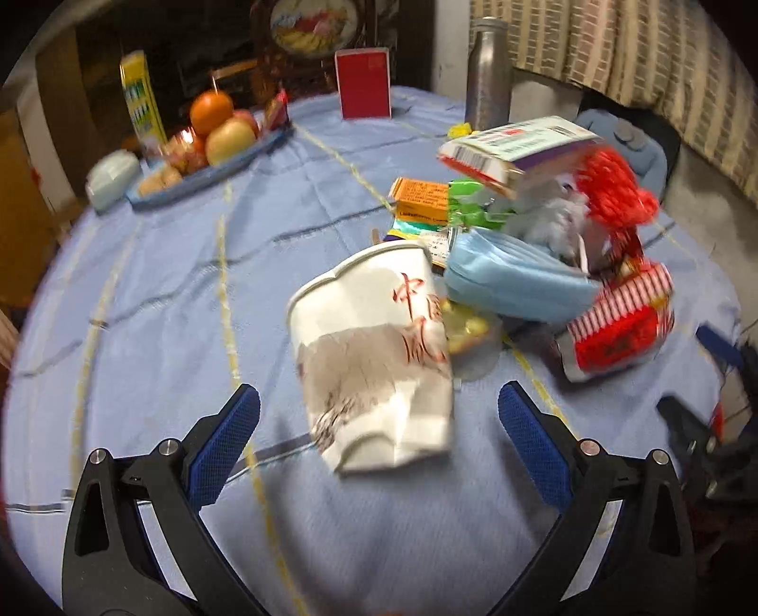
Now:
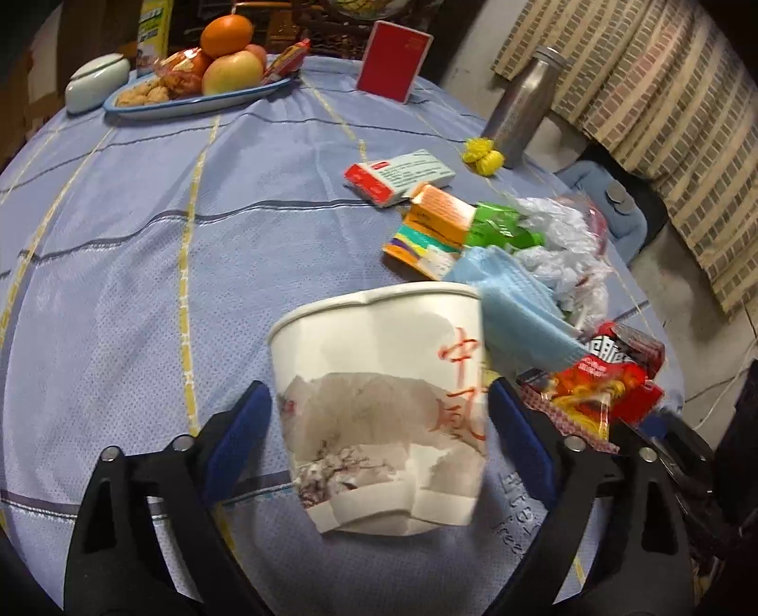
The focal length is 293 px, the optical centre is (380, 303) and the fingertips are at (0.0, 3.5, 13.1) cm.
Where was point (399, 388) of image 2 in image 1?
[374, 335]
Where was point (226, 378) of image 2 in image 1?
[266, 367]
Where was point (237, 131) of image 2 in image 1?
[247, 188]
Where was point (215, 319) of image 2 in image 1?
[253, 329]
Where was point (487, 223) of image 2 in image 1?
[461, 197]
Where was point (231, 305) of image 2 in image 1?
[265, 317]
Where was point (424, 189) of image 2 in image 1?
[402, 184]
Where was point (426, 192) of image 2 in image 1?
[403, 186]
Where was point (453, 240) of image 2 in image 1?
[439, 219]
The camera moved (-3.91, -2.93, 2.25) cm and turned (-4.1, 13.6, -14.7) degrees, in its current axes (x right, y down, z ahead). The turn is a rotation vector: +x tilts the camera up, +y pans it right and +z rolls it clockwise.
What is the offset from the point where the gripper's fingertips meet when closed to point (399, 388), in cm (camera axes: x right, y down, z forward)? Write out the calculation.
Same point in image 1: (374, 335)
Lens distortion: small
With the camera's turn undone = (374, 335) rotated by (4.1, -13.6, 14.7) degrees = (298, 303)
Parallax in x = 298 - 399 = -101 px
Pixels from centre = 298 - 380 = -82 px
Depth = (focal length · move right - pixels from centre · move ahead) / parallax = (293 · (-3.91) - (-82) · 2.25) / (-101) = (-1145.63 - (-184.5)) / (-101) = -961.13 / (-101) = 9.5 cm
Right of the camera = (x - centre x) · depth / focal length = (399 - 380) · 9.5 / 293 = 0.6 cm
Down from the camera = (y - centre y) · depth / focal length = (388 - 303) · 9.5 / 293 = 2.8 cm
Offset = (right, down, depth) - fingertips = (0.6, 2.8, 9.5) - (0.0, 3.5, 13.1) = (0.6, -0.7, -3.6) cm
Is that point where the fingertips would close? maybe
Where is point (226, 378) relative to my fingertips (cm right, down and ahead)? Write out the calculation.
Same point in image 1: (266, 367)
Lens distortion: too large to triangulate
Depth ≈ 11.6 cm
Right of the camera ≈ -7.0 cm
Down from the camera ≈ 3.4 cm
Offset = (right, down, depth) - fingertips = (-7.0, 3.4, 11.6) - (0.0, 3.5, 13.1) = (-7.0, -0.1, -1.5) cm
Is that point where the fingertips would close? no
